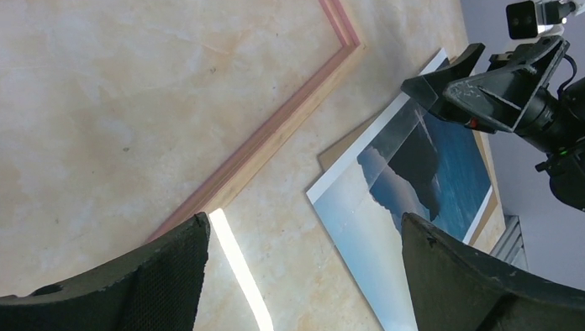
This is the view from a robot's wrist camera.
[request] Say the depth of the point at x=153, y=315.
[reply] 93 mm
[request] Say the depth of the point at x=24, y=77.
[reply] 230 mm
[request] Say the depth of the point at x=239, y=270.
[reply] 319 mm
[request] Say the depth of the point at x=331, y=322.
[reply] 389 mm
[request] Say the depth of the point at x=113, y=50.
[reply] 264 mm
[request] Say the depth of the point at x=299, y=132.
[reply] 377 mm
